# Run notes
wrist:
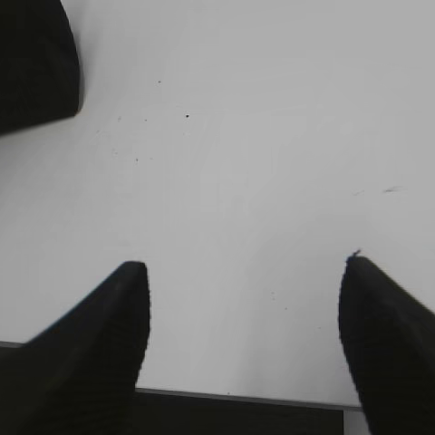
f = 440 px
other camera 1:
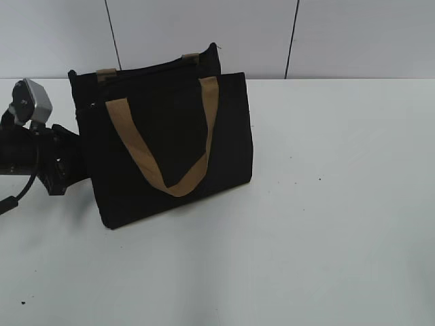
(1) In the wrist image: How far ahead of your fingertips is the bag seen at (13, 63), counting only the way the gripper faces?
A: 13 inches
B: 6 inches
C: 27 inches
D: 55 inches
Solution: A
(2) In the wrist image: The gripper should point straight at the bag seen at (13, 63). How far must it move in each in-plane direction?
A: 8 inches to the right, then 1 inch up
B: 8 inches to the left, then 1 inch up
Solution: B
